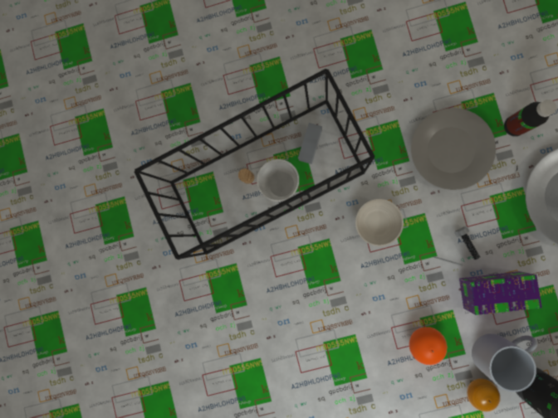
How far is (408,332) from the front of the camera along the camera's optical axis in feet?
3.04

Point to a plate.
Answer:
[453,148]

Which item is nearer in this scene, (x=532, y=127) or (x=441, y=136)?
(x=532, y=127)

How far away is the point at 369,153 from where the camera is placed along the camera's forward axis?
0.76 m

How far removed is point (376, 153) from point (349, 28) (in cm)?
30.3

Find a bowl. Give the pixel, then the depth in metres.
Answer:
[379, 222], 0.942 metres

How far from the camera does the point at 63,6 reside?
1062 mm

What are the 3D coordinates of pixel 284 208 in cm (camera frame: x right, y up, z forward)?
(1.3, 0.1, 97.3)

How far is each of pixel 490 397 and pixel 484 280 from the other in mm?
240

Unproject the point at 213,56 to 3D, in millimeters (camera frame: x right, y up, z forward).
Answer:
(-156, 364, 1012)

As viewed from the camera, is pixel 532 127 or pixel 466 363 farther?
pixel 466 363

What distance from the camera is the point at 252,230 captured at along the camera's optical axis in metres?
0.97

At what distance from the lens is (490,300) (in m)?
0.84

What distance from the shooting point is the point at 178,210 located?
1001mm

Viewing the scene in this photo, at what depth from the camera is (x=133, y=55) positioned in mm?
1035

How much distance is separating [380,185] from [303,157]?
18.8 cm

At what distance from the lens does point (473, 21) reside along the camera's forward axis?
0.95 meters

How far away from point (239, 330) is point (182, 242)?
0.24 m

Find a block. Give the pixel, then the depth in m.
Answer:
(310, 143), 0.938 m
